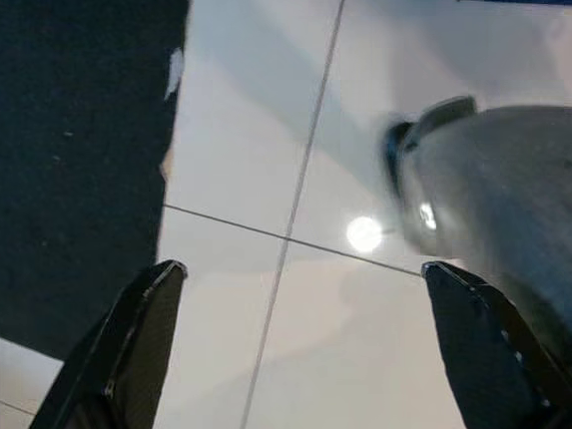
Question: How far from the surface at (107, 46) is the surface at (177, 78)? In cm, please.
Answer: They're about 11.5cm apart.

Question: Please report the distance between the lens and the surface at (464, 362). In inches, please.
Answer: Roughly 3.4in.

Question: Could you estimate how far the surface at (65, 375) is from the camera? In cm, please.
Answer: Estimated at 6.6cm.

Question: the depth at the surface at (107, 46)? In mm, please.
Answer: Roughly 593mm from the viewpoint.

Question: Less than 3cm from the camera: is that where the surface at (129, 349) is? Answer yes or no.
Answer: No

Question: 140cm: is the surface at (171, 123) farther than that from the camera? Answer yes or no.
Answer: No

